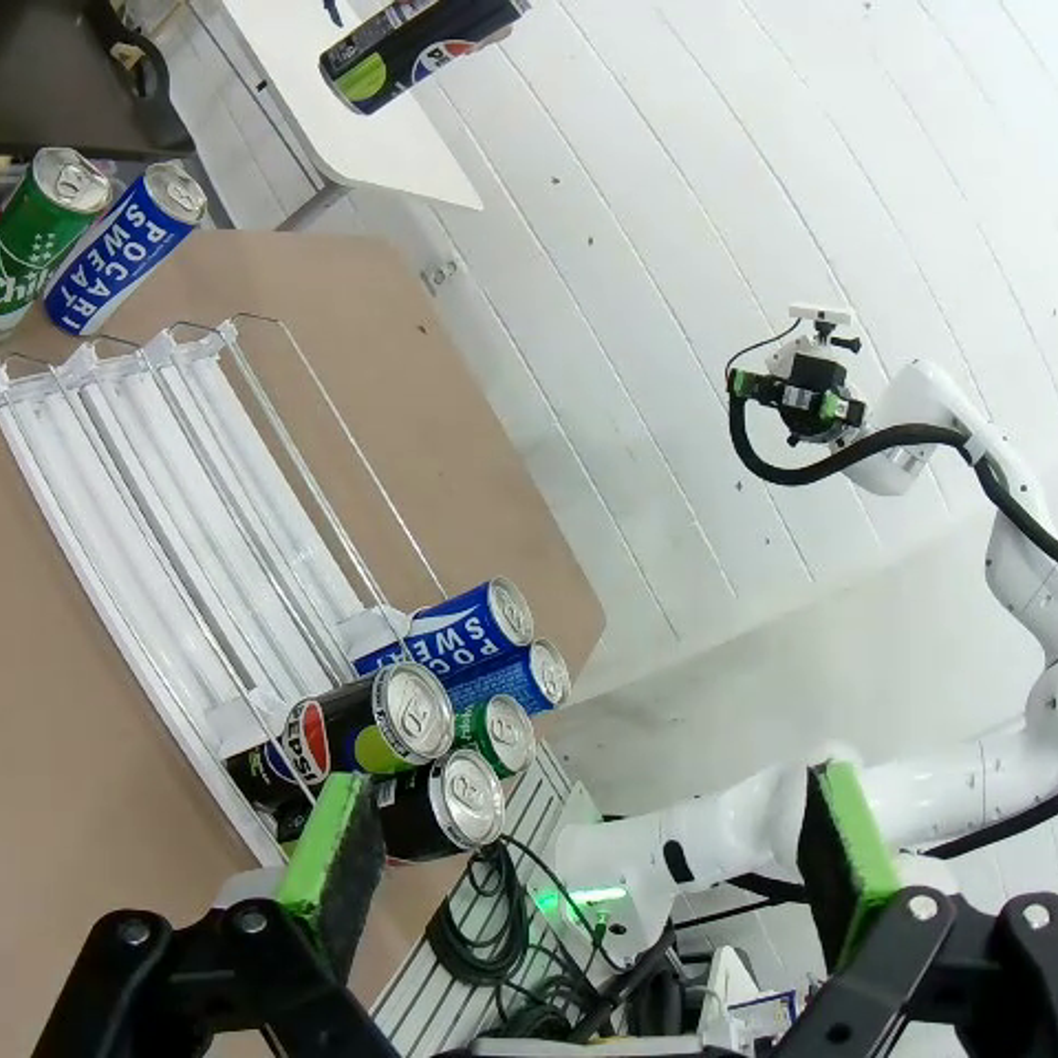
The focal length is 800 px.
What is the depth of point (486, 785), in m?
0.427
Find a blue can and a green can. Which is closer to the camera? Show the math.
Blue can: at (470, 629), depth ≈ 53.5 cm
Green can: at (497, 728), depth ≈ 47.2 cm
Depths: 47.2 < 53.5
Closer to the camera: green can
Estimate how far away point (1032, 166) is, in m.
1.374
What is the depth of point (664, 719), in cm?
200.2
